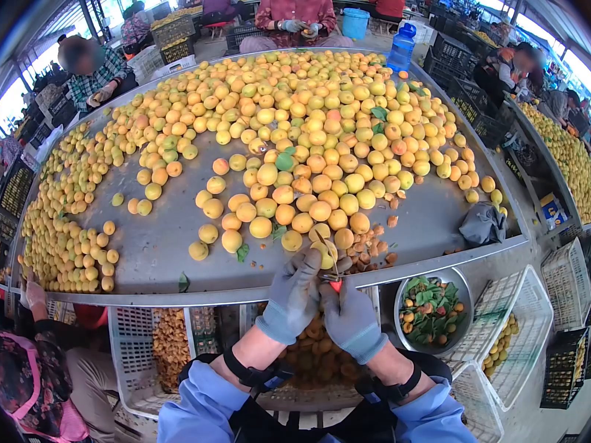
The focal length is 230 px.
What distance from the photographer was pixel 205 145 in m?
0.624

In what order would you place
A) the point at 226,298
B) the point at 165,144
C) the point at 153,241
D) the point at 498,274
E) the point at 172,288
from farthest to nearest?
the point at 498,274, the point at 165,144, the point at 153,241, the point at 172,288, the point at 226,298

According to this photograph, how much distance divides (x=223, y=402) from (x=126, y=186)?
0.660 metres

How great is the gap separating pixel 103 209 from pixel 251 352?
664mm

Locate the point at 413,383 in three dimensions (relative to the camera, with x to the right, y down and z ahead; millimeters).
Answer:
(178, 243, 244)

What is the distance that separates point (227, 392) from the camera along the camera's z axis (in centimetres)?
24.9

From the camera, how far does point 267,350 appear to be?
0.918 feet

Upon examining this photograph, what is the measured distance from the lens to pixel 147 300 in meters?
0.380

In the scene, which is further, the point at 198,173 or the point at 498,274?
the point at 498,274

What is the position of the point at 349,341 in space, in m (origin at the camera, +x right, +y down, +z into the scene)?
(0.073, 0.165, 0.276)

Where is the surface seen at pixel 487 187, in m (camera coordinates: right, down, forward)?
(0.590, -0.118, 0.510)

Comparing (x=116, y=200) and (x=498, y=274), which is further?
(x=498, y=274)

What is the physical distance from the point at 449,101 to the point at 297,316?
96.6 cm

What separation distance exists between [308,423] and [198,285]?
0.684 m

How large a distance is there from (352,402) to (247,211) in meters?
0.557

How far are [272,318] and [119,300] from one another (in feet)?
1.280

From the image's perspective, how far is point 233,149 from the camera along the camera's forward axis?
0.640 metres

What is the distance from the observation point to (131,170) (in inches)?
23.49

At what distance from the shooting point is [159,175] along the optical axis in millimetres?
546

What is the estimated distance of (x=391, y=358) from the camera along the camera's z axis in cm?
26.1

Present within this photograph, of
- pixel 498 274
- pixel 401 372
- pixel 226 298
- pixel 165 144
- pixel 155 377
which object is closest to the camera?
pixel 401 372

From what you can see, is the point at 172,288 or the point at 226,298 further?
the point at 172,288

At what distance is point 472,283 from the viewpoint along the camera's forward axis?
82.0 cm
